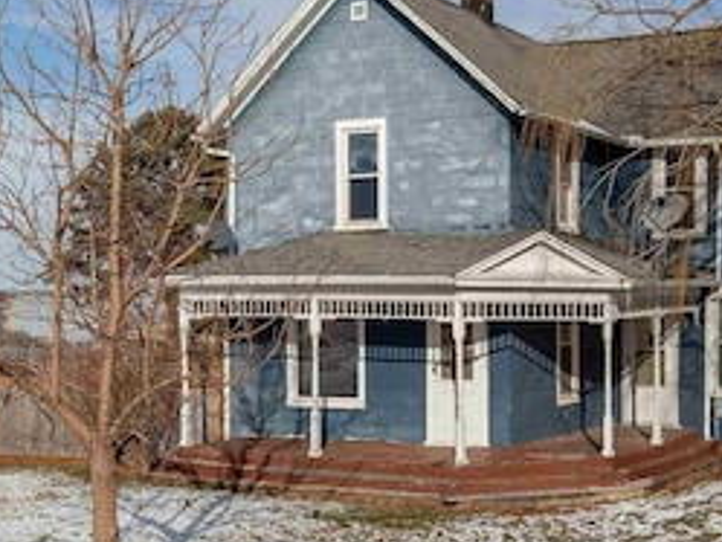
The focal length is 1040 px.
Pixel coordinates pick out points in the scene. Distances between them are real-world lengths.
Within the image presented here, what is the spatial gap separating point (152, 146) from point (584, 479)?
7179mm

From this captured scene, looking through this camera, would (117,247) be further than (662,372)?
No

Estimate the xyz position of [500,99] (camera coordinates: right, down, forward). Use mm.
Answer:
(2176, -2601, 16117)

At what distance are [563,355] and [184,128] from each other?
8035mm

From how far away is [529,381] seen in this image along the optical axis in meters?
16.0

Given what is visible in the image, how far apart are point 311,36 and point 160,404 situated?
656cm

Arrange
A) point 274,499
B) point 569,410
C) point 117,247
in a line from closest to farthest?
point 117,247 → point 274,499 → point 569,410

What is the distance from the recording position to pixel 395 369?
54.0 feet

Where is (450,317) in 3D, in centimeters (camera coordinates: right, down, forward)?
(126, 64, 1422)

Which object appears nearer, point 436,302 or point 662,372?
point 436,302

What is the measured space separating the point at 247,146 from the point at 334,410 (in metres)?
4.90

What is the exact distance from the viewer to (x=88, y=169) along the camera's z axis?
28.4ft

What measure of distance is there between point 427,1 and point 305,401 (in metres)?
7.09

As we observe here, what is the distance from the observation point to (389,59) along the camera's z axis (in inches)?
684

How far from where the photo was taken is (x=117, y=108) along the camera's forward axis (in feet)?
28.4

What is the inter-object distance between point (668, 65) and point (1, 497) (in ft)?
36.7

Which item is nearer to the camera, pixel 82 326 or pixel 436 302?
pixel 82 326

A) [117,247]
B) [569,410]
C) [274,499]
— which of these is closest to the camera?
[117,247]

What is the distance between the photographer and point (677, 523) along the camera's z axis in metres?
11.8

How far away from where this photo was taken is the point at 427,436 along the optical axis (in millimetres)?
16129

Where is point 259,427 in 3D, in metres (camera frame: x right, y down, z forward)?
(-1.66, 2.66, 17.72)

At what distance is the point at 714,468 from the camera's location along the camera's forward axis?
1540 cm

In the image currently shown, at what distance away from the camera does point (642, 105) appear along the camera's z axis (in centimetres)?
1481
